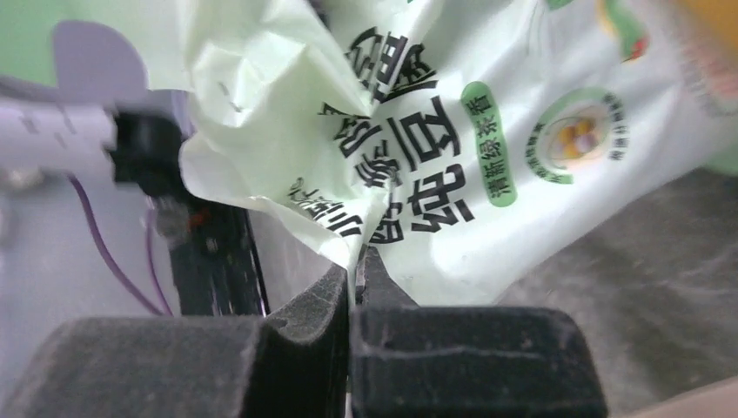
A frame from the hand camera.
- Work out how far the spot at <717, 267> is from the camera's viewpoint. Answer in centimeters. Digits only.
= 30.3
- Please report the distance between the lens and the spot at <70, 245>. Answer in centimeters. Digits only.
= 60.8
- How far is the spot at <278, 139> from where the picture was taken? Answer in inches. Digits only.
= 6.4
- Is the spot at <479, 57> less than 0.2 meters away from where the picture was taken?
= Yes.
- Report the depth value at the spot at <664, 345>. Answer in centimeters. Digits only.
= 29.9
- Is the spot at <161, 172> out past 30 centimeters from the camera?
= Yes.
